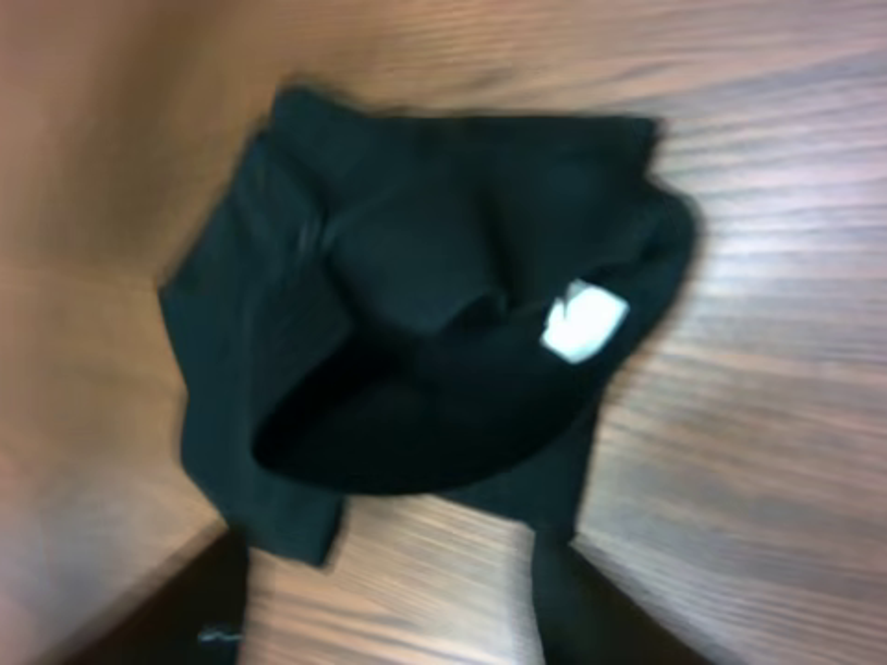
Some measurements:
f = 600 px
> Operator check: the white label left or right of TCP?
Should be right.
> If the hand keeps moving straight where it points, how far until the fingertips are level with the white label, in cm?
17.1 centimetres in the pointing direction.
